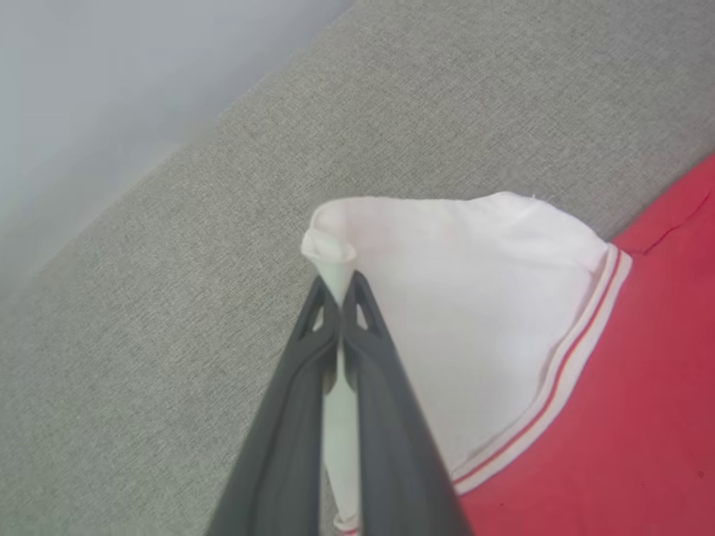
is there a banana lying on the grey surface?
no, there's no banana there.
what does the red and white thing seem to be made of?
it seems to be made of fabric.
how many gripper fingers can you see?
there are two gripper fingers.
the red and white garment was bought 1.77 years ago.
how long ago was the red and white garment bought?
it was bought 1.77 years ago.
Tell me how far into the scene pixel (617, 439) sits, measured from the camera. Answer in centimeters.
16.0 cm.
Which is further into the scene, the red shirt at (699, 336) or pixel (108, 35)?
Pixel (108, 35).
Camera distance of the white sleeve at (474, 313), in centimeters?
17.2 cm.
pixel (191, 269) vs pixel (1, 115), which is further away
Pixel (1, 115).
